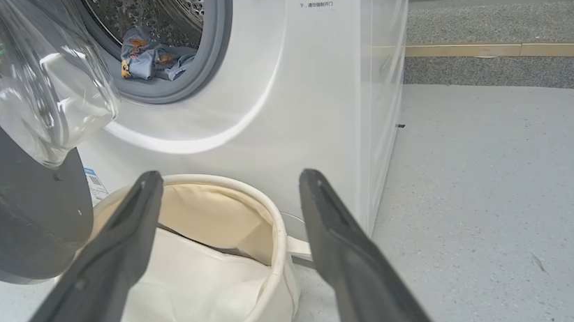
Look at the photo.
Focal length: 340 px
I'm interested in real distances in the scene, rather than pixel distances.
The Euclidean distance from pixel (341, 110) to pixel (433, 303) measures 352 millimetres.
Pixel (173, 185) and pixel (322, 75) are 296 millimetres apart.
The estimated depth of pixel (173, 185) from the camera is 513 millimetres.
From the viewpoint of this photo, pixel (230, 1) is 344 millimetres away.
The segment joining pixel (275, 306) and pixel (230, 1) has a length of 324 millimetres.
